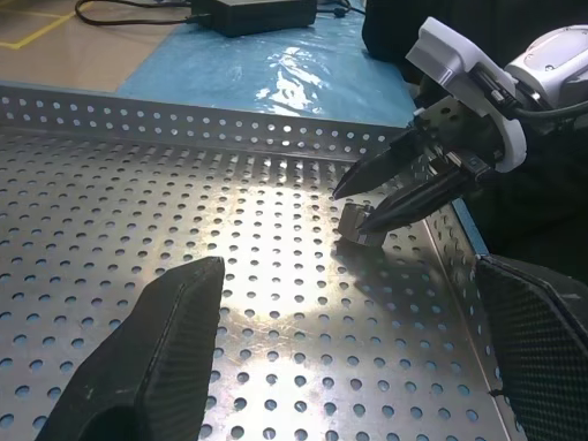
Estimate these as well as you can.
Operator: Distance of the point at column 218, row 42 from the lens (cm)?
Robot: Roughly 68.4 centimeters.
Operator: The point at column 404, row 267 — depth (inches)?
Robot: Roughly 12.1 inches.
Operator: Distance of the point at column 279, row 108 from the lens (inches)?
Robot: Roughly 20.0 inches.
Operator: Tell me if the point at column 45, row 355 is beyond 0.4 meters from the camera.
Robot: No.
